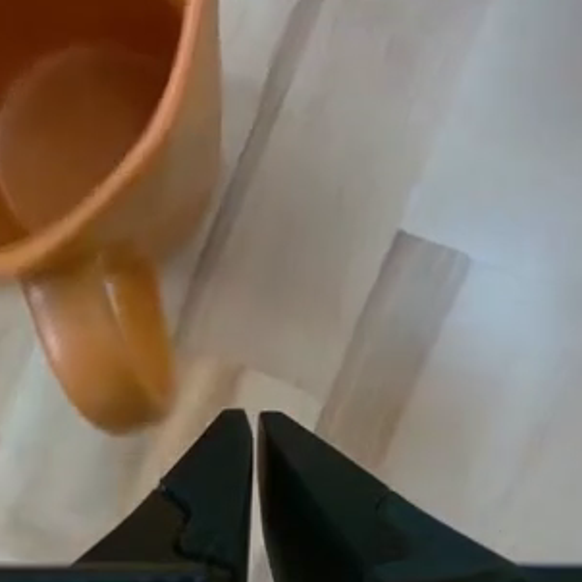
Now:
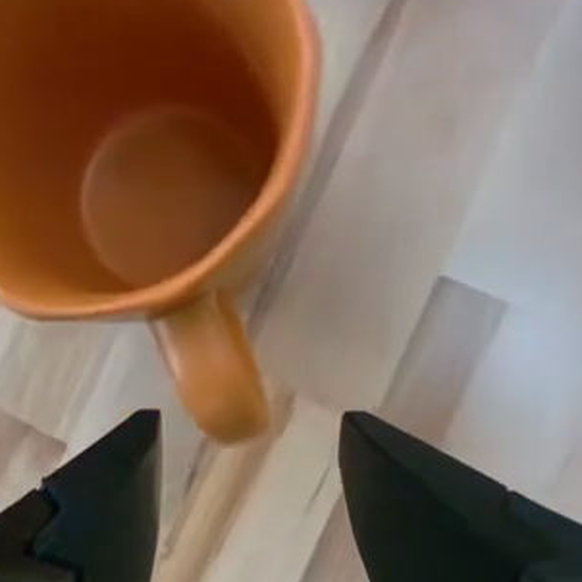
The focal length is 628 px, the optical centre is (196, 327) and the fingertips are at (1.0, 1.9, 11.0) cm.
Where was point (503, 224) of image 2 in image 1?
[466, 169]
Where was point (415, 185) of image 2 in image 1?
[368, 130]
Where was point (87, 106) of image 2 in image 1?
out of view
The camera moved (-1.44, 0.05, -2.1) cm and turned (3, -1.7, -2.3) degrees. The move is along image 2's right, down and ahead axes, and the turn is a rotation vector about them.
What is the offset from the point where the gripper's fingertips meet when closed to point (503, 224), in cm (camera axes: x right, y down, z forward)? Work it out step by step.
Same point in image 1: (466, 169)
Lens distortion: small, but the point shifts too little to triangulate reliably
Depth by eye ≈ 20.9 cm
Right of the camera = (x - centre x) · depth / focal length = (503 - 196) · 20.9 / 628 = 10.2 cm
Down from the camera = (y - centre y) · depth / focal length = (224 - 327) · 20.9 / 628 = -3.4 cm
Offset = (right, down, depth) - fingertips = (10.2, -3.4, 20.9) - (1.0, 1.9, 11.0) = (9.2, -5.3, 9.9) cm
Between the fingers? no
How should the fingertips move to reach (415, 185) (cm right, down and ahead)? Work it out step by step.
Same point in image 1: (368, 130)
Lens distortion: small
Corrected for the turn = (368, 130) rotated by (-3, 1.7, 2.3) degrees = (393, 171)
Shift in x = 393 - 415 = -22 px
Pixels from centre = 393 - 196 = 197 px
Depth = (focal length · move right - pixels from centre · move ahead) / shift = (628 · (-1.44) - 197 · (-2.1)) / (-22) = (-904.32 - (-413.7)) / (-22) = -490.62 / (-22) = 22.3 cm
Right of the camera = (x - centre x) · depth / focal length = (415 - 196) · 22.3 / 628 = 7.8 cm
Down from the camera = (y - centre y) · depth / focal length = (185 - 327) · 22.3 / 628 = -5.0 cm
Offset = (right, down, depth) - fingertips = (7.8, -5.0, 22.3) - (1.0, 1.9, 11.0) = (6.8, -6.9, 11.3) cm
Between the fingers? no
